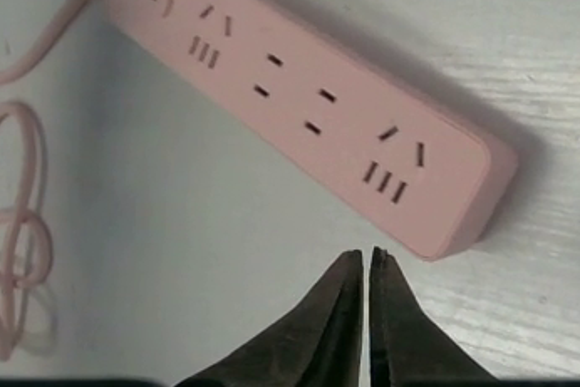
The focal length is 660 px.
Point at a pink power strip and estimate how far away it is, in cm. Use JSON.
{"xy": [403, 159], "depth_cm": 21.1}
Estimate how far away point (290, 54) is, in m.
0.24
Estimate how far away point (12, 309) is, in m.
0.42
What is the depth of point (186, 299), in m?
0.32
